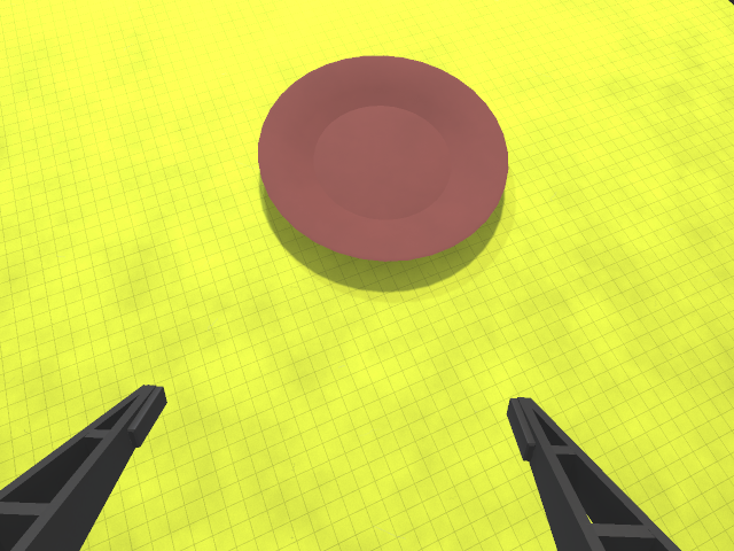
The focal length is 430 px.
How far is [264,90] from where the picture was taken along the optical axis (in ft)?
1.515

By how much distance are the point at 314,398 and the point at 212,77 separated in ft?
1.167

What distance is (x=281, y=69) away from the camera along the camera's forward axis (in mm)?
474

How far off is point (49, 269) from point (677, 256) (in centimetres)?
56.7

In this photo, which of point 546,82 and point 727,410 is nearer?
point 727,410

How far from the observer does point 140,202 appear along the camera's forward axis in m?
0.404

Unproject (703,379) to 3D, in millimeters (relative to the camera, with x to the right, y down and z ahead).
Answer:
(282, 87, 363)

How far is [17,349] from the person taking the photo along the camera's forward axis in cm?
34.9

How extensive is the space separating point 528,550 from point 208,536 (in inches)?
8.98

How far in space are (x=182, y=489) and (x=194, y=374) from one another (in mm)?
83

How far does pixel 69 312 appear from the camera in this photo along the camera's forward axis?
36.2 cm

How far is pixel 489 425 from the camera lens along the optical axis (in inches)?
13.47

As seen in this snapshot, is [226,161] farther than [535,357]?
Yes

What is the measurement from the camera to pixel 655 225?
0.418 metres

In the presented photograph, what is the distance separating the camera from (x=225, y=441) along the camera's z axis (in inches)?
12.98

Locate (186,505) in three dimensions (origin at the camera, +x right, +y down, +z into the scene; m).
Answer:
(-0.130, 0.166, 0.312)

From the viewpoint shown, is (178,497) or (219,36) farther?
(219,36)
